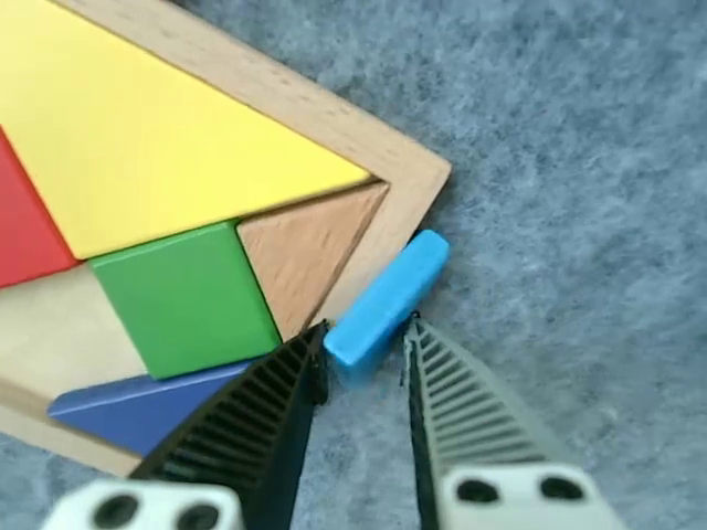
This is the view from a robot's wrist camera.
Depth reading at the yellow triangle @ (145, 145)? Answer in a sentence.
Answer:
That's 10.1 cm.
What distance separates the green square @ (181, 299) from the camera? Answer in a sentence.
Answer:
It's roughly 11.5 cm from the lens.
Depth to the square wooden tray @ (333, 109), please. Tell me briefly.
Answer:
Estimated at 9.8 cm.
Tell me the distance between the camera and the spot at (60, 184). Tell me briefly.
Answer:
10.5 cm from the camera.
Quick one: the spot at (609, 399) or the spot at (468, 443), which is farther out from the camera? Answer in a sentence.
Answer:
That's the spot at (609, 399).
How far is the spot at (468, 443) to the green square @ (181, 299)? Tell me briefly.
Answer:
About 6.9 cm, straight-line.
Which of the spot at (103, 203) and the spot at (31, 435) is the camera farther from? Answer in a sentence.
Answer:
The spot at (31, 435) sits farther back.
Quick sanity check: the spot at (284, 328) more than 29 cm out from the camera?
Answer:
no
